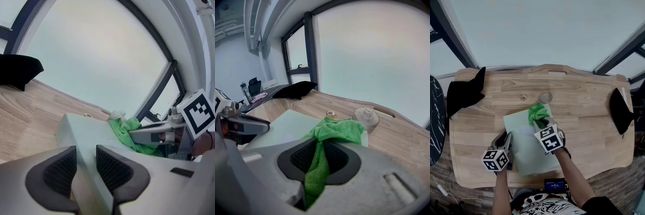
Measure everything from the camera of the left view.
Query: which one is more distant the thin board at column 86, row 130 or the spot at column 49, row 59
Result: the spot at column 49, row 59
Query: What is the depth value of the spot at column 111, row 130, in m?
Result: 0.210 m
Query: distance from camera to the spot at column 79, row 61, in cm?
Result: 67.8 cm
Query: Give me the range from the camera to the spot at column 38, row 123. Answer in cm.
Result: 14.5 cm
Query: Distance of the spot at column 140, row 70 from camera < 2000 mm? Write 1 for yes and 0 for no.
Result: 1
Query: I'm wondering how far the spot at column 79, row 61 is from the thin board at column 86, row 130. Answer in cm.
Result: 72.3 cm
